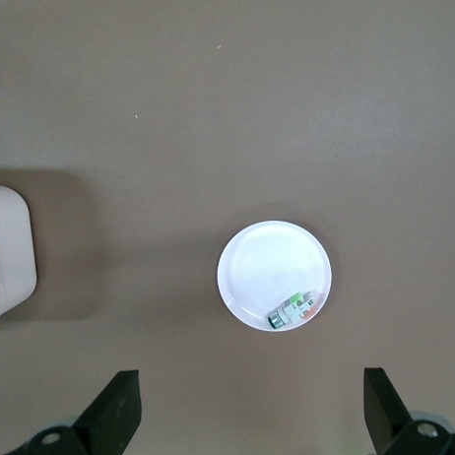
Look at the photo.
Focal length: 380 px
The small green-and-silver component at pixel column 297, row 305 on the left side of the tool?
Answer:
no
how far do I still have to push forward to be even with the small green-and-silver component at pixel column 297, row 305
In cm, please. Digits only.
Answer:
43.6
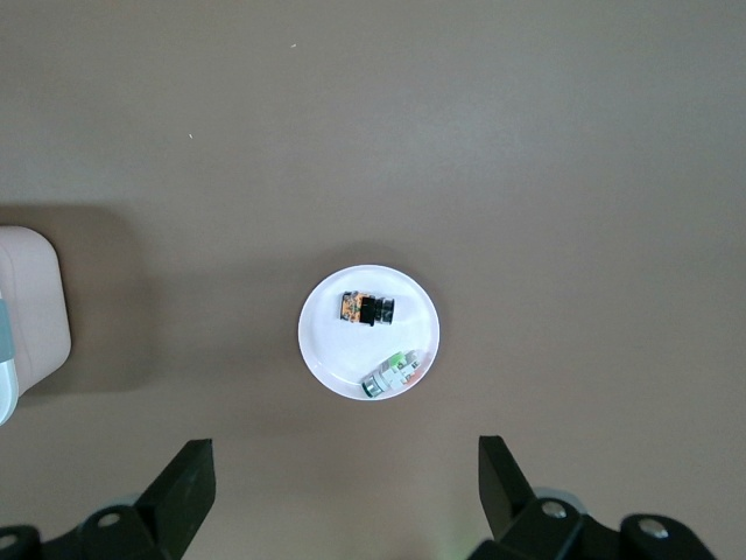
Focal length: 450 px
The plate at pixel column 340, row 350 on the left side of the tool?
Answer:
yes
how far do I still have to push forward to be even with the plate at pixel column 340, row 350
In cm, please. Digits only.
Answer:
43.8
